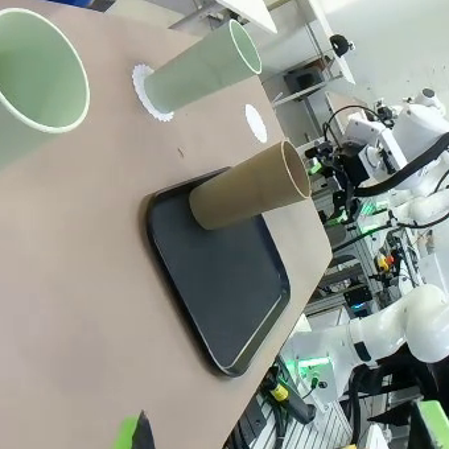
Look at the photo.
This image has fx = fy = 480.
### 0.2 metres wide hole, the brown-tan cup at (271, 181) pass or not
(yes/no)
yes

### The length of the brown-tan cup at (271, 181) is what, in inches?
approx. 6.6 inches

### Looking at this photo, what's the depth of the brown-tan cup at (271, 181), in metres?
approx. 0.602 metres

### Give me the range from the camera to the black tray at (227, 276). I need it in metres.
approx. 0.692 metres

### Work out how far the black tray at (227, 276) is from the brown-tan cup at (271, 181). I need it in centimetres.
approx. 16.7 centimetres

